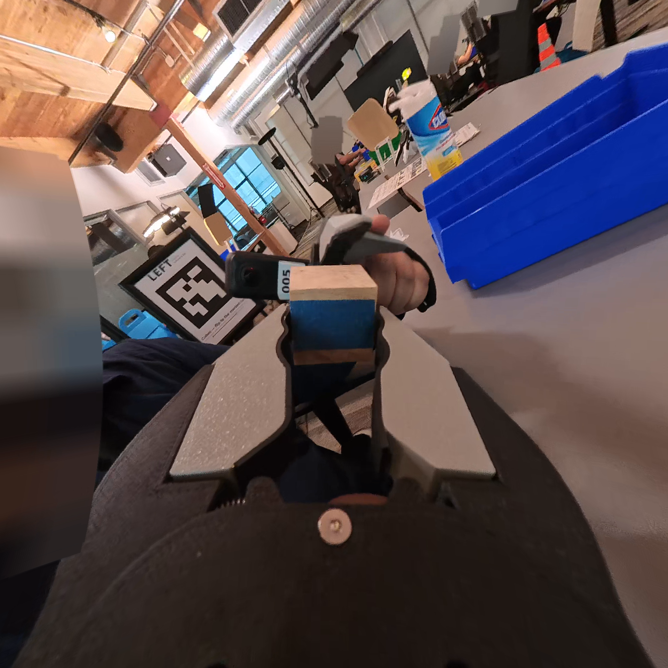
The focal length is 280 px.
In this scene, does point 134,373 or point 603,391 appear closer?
point 603,391

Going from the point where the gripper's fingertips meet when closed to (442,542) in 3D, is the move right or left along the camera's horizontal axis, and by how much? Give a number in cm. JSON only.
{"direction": "right", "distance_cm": 1.9}

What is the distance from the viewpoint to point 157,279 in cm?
76.7

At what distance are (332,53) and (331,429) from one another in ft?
5.348

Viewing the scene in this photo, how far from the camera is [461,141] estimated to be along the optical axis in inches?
38.59

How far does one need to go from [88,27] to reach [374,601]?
5009mm

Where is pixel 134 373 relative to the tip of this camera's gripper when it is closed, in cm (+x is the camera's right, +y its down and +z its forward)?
(-25.6, 6.5, 20.7)

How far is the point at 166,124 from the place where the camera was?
4154 mm

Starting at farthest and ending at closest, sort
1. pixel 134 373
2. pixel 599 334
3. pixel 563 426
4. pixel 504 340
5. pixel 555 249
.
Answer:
pixel 134 373, pixel 555 249, pixel 504 340, pixel 599 334, pixel 563 426

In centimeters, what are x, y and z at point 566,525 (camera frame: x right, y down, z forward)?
(4.5, 3.7, 5.4)

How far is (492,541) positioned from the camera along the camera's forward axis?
4.8 cm

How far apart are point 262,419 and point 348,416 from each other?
1.483m

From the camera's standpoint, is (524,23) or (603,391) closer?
(603,391)

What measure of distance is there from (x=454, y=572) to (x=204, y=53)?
198.77 inches

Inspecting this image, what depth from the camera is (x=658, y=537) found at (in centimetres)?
14.6

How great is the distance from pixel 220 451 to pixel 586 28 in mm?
4790

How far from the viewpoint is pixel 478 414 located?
0.076m

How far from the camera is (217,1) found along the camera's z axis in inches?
142.11

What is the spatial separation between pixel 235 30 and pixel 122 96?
5.363 feet

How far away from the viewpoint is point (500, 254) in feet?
1.095

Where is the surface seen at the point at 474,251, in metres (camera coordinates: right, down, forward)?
(0.167, -0.098, 0.333)

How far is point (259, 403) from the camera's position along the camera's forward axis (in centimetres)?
7.9

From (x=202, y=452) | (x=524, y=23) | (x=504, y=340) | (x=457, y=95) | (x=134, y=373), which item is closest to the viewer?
(x=202, y=452)

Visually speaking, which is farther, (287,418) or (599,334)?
(599,334)

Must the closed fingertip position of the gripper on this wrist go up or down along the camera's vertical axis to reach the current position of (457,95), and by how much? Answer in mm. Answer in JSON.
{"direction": "up", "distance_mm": 4207}

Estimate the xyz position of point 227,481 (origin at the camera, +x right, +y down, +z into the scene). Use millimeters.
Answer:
(-24, 33, 62)

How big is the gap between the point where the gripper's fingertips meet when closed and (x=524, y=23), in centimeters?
238.9
